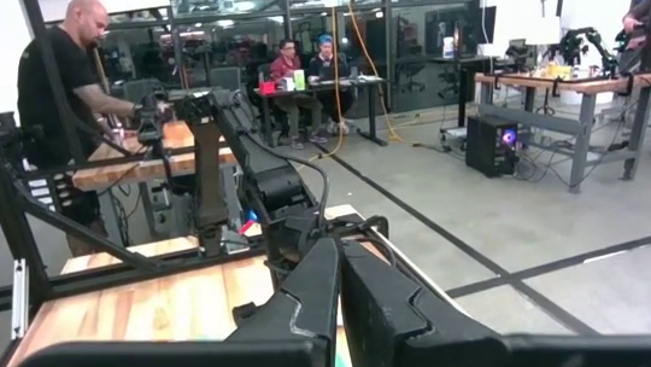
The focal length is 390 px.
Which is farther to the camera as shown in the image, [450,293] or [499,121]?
[499,121]

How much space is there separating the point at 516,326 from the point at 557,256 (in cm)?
74.7

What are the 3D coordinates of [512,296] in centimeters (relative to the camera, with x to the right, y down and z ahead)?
(95.9, 57.9, 204.0)

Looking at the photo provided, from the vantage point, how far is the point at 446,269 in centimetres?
232.1

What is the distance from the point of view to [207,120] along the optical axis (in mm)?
668

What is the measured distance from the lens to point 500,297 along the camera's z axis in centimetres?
204.6

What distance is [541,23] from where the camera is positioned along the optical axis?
335.3cm

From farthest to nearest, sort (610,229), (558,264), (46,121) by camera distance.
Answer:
1. (610,229)
2. (558,264)
3. (46,121)

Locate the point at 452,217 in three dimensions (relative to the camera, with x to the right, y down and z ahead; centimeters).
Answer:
(93.6, 25.6, 295.0)

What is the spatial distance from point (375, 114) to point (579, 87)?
2614mm

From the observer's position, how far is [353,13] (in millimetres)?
4776

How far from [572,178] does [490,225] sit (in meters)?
0.963

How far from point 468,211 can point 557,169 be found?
1.126 metres

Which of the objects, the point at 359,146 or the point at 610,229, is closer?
the point at 610,229

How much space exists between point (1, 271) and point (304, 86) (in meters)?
3.210

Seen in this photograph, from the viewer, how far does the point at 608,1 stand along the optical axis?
364.6 centimetres

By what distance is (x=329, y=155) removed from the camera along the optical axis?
4689mm

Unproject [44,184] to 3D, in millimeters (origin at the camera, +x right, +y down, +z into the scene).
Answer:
(-1274, 3, 1704)

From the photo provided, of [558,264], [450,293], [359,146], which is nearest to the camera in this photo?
[450,293]

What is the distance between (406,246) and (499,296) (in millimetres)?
683

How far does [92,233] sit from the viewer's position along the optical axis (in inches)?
30.82

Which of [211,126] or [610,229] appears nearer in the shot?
[211,126]

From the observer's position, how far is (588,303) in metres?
1.955
